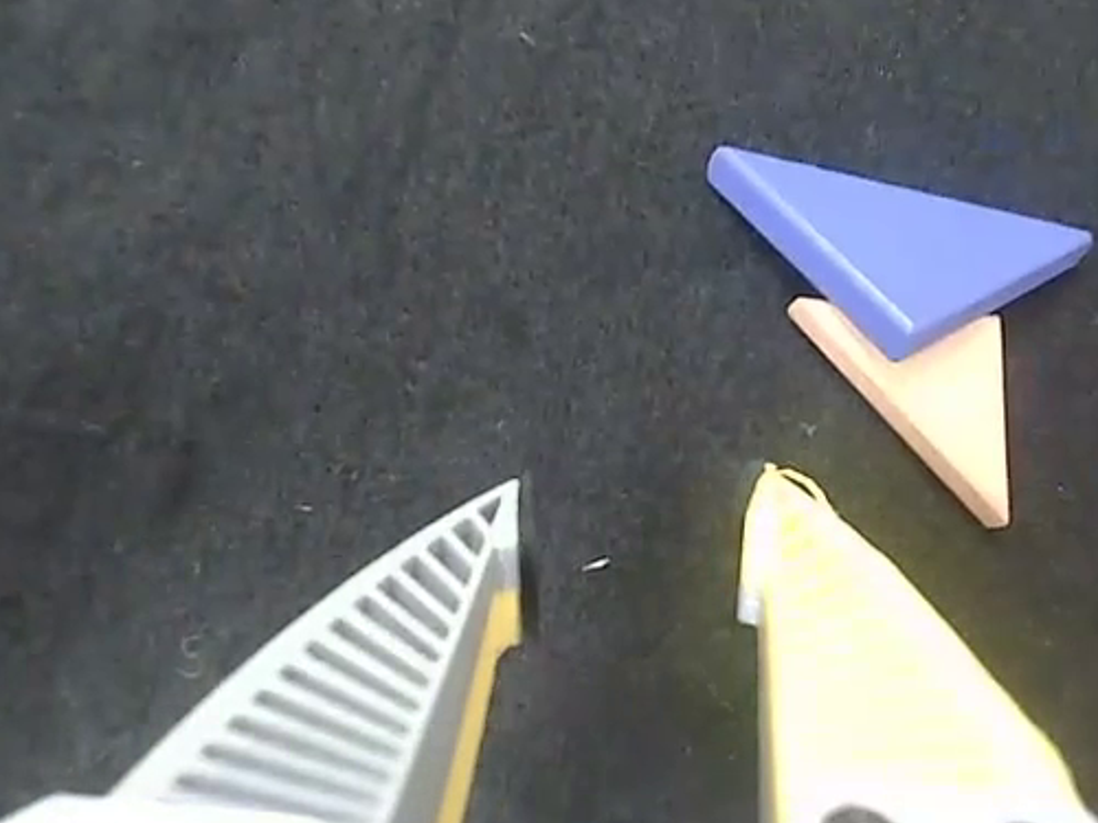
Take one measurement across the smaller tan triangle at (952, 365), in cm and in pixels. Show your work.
Physical span ≈ 2.7 cm
Endpoints: (887, 425), (1000, 321)
Span in pixels = √((1000 - 887)² + (425 - 321)²) = 154 px
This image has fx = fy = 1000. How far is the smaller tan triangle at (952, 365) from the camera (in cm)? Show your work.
Depth = focal length × physical span / span in pixels = 1000 × 2.7 / 154 = 17.5 cm
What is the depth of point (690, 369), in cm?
16.9
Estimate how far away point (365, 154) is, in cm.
17.4
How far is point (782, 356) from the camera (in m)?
0.170
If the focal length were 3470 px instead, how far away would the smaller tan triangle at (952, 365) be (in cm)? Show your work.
Depth = focal length × physical span / span in pixels = 3470 × 2.7 / 154 = 60.8 cm
